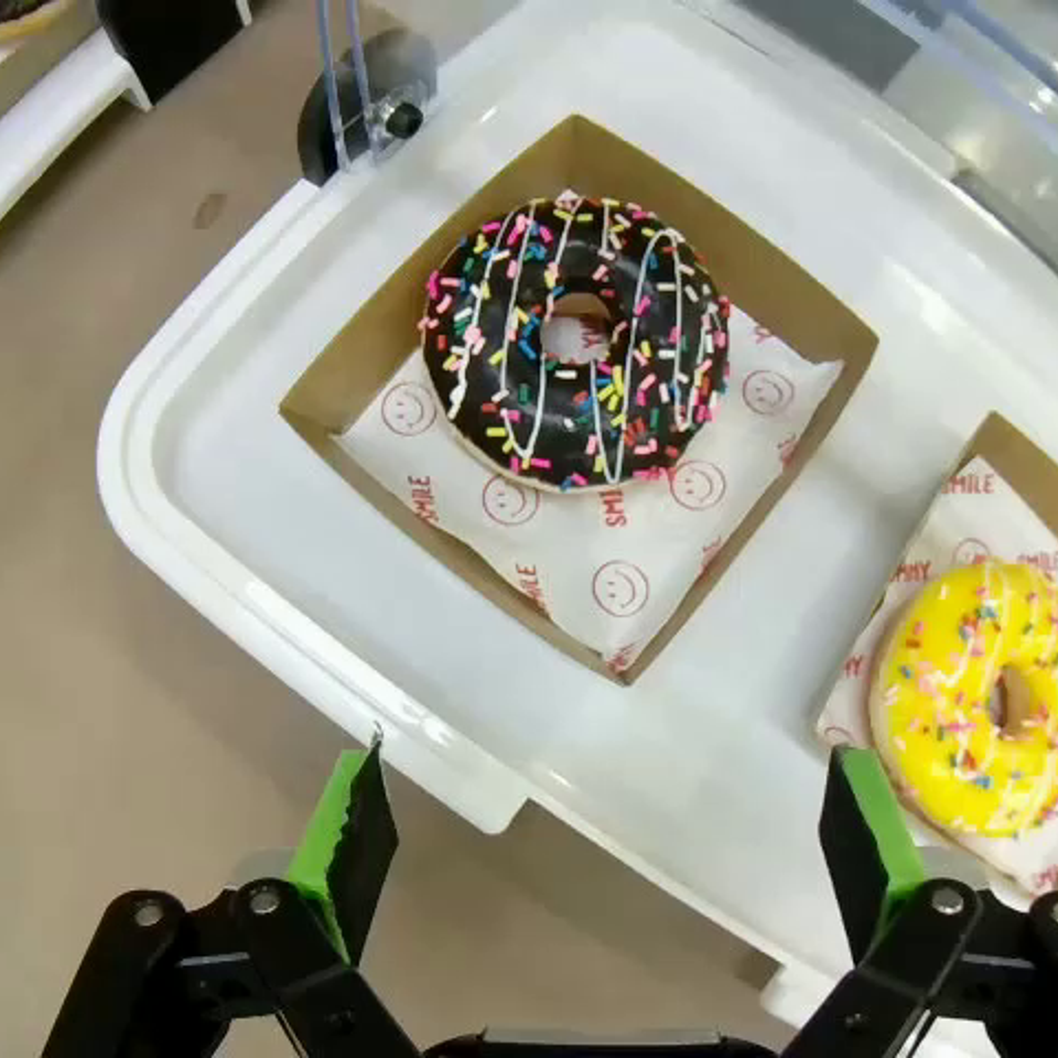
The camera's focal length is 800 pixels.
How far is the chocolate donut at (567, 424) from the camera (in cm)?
23.7
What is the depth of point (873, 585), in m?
0.26
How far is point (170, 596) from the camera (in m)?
0.23
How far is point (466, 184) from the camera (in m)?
0.26
